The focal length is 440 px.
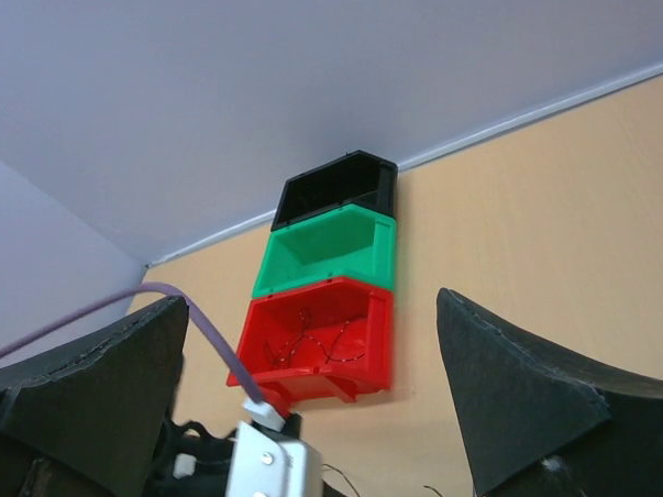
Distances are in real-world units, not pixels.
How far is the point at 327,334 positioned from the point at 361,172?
0.261 metres

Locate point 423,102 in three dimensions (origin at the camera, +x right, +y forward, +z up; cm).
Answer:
(13.5, 63.6, 21.3)

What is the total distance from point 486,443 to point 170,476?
0.242 m

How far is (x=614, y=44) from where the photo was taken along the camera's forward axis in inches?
21.47

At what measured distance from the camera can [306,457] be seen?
9.00 inches

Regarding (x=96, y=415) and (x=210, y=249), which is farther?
(x=210, y=249)

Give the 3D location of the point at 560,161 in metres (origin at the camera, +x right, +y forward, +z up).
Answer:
(0.283, 0.538, 0.108)

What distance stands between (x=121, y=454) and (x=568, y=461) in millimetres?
93

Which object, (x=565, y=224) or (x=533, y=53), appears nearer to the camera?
(x=565, y=224)

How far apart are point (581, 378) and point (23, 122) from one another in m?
0.915

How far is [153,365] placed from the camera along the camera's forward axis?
0.388 feet

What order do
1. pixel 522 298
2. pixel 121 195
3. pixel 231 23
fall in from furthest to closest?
pixel 121 195, pixel 231 23, pixel 522 298

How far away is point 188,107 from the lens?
2.246 ft

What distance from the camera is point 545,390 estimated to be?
7.6 centimetres

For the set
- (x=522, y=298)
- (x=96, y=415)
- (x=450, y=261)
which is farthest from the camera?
(x=450, y=261)

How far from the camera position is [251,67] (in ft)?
2.038

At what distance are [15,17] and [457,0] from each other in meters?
0.601

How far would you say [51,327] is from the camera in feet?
2.596

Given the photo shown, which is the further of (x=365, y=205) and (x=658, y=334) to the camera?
(x=365, y=205)

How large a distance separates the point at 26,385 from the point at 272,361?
19.07 inches

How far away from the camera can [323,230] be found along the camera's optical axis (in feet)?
2.004

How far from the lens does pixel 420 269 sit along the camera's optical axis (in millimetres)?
550

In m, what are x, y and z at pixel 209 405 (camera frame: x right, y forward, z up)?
(-0.170, 0.600, -0.218)
